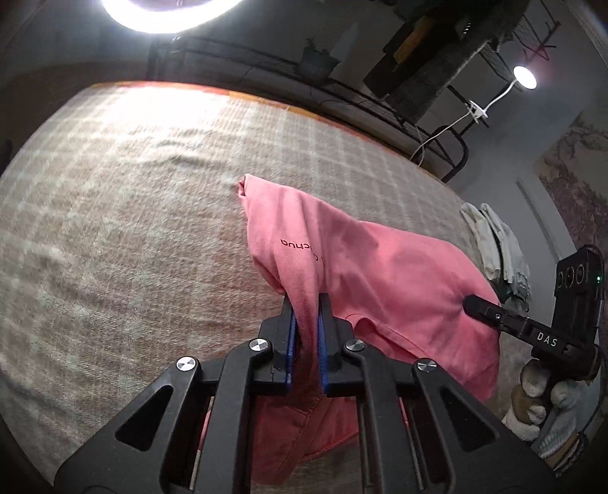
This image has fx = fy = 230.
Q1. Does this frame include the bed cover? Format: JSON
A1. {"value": true}

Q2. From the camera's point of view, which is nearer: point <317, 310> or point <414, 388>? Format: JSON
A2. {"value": "point <414, 388>"}

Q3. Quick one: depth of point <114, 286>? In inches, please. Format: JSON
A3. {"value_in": 4.8}

